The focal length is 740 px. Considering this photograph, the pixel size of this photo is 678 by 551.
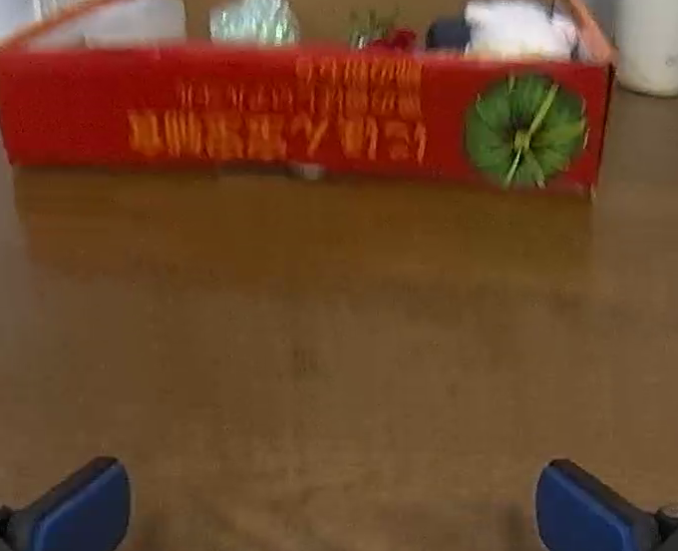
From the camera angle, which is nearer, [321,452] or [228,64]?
[321,452]

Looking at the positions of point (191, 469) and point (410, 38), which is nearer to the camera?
point (191, 469)

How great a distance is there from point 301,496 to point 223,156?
21.7 cm

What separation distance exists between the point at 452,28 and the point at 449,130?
0.181 metres

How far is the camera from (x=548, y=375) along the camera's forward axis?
240 mm

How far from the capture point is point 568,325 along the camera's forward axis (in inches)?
10.34

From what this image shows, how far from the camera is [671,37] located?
1.575 ft

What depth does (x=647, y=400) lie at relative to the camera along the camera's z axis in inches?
8.96

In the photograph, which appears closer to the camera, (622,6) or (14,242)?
(14,242)

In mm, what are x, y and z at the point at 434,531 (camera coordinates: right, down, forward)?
(25, 68, 188)

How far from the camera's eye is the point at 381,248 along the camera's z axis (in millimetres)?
312

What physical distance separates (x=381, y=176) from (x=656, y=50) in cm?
26.4

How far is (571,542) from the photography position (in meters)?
0.116

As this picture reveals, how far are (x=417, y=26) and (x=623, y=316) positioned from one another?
1.097 feet

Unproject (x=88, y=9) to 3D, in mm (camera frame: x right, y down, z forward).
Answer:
(-172, -183, 467)

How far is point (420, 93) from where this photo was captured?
0.332m

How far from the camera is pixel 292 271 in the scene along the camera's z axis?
0.298 meters
